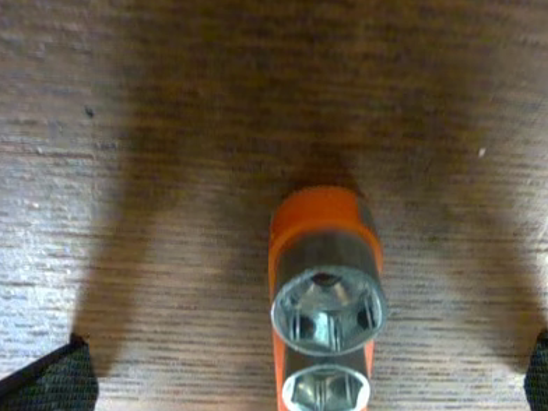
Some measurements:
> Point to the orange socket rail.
319,206
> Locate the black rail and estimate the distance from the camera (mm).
The camera can't see the black rail from here.
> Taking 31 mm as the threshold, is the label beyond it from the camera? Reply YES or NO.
I can't find the label in this picture.
